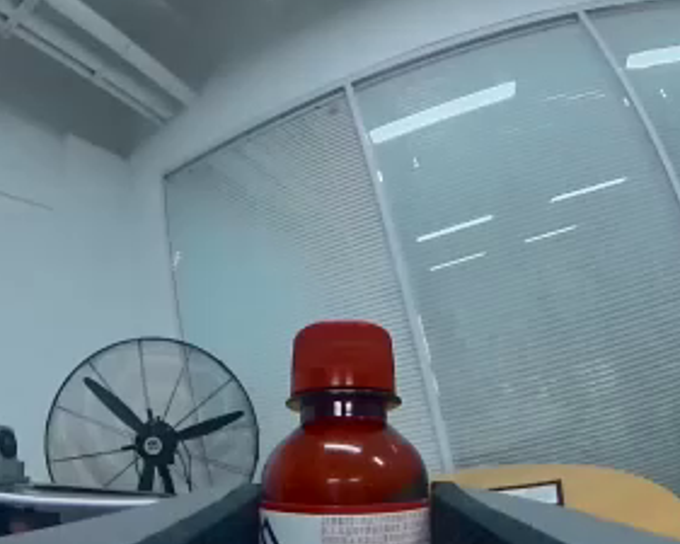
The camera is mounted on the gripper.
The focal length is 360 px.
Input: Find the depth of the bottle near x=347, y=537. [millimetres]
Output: Approximately 83 mm.
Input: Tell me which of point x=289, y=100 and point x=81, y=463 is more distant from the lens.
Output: Point x=289, y=100 is deeper.
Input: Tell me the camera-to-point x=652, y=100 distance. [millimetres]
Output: I'd say 1132 mm.
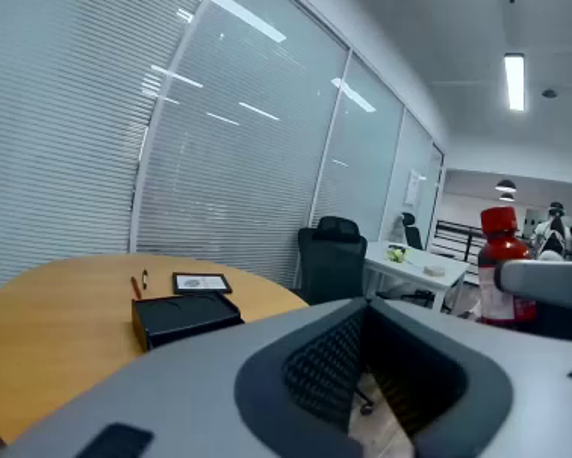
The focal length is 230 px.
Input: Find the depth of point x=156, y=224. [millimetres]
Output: Approximately 1138 mm.
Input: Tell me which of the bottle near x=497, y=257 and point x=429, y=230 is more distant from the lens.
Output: Point x=429, y=230 is deeper.
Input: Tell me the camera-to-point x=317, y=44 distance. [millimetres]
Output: I'd say 1292 mm.
